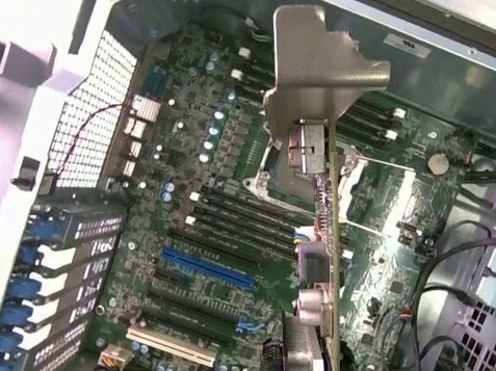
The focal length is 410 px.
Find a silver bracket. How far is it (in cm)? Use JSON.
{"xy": [323, 74], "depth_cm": 10.0}
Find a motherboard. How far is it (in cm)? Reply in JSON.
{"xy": [203, 284], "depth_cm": 39.0}
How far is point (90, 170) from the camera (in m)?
0.324
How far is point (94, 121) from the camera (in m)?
0.297
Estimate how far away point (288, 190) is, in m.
0.381
